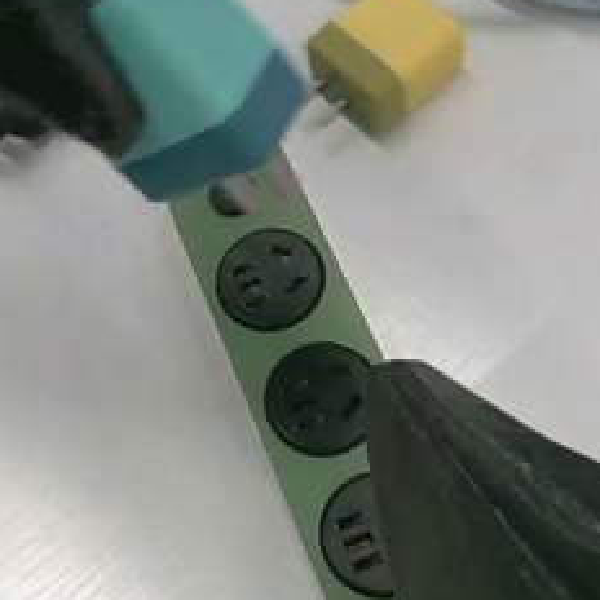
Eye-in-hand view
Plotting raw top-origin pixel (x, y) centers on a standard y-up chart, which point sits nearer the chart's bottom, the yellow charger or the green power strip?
The yellow charger.
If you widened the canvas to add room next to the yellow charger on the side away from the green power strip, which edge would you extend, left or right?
Right.
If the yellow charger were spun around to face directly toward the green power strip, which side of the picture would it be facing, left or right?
Left.
